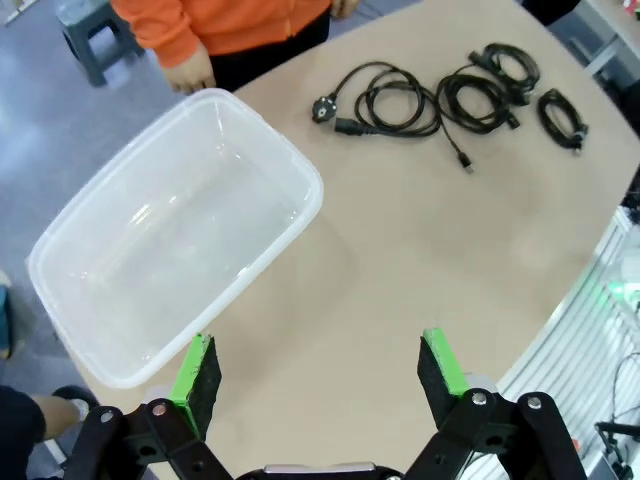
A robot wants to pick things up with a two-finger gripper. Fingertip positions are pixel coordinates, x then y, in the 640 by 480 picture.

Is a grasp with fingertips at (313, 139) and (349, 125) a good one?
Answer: No

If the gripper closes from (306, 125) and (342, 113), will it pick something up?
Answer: Yes

